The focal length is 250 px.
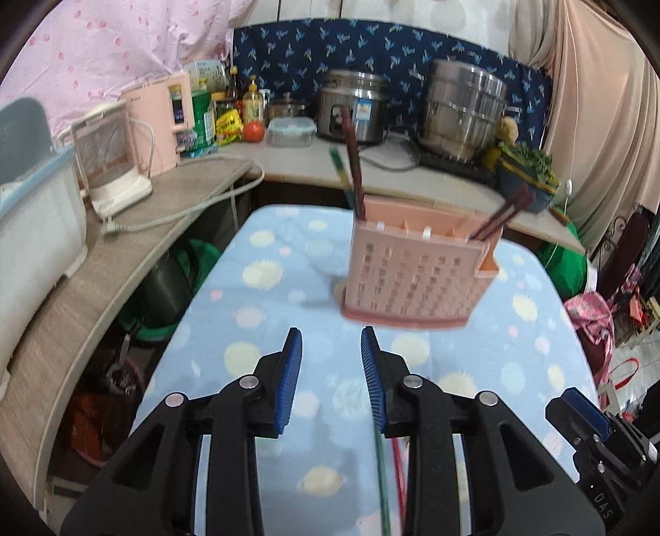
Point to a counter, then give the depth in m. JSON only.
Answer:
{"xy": [396, 177], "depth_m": 0.608}

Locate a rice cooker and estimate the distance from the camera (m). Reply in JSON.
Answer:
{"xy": [357, 109], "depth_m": 0.685}

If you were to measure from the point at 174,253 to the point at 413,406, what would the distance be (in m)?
0.606

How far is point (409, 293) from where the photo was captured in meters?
0.284

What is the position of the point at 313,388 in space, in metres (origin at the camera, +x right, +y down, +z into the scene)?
(-0.019, 0.131, 0.254)

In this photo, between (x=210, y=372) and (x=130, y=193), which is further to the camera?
(x=130, y=193)

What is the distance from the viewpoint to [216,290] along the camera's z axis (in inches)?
13.61

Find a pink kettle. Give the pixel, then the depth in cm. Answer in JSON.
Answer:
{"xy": [161, 124], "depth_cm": 42.9}

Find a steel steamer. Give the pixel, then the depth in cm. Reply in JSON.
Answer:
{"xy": [462, 107], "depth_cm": 54.7}

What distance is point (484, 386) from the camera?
252 mm

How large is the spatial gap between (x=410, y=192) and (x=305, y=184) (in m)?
0.250

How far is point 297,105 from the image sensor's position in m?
0.841

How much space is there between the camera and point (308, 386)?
255 mm

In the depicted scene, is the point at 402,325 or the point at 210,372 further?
the point at 402,325

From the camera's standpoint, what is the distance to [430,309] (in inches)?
11.60

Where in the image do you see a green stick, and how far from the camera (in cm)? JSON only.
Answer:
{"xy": [382, 474], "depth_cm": 18.3}

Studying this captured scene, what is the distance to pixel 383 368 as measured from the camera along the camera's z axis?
0.087 metres

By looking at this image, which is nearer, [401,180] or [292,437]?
[292,437]

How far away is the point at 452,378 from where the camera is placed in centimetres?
26.4

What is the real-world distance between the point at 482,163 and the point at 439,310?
680mm

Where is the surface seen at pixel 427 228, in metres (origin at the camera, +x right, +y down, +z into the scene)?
(0.117, -0.047, 0.289)

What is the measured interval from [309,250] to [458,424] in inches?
14.96

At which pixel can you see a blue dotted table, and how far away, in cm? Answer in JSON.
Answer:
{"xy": [256, 313], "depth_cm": 32.2}
